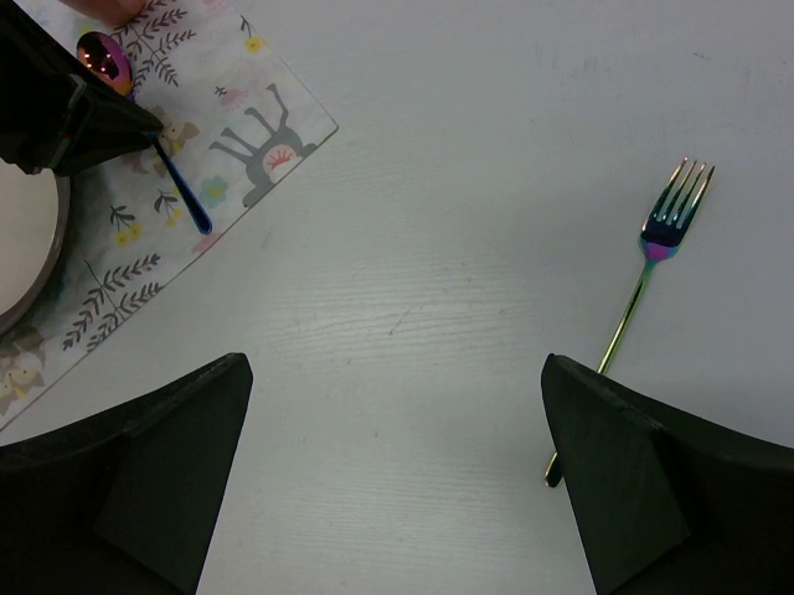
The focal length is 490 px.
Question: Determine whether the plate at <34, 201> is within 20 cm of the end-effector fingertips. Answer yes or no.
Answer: No.

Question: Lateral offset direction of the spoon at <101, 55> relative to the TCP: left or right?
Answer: Left.

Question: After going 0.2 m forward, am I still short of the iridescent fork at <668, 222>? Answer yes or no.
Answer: No.

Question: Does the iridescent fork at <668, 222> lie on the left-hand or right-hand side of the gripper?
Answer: Right.

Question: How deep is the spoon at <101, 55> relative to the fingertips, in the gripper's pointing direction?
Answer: About 32.7 cm.

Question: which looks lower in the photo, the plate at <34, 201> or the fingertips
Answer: The fingertips.

